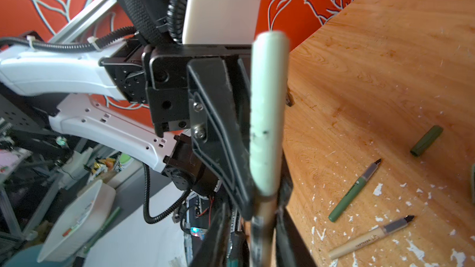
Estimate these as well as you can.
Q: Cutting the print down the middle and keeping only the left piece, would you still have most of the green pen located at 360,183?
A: no
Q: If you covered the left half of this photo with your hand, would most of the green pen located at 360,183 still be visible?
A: yes
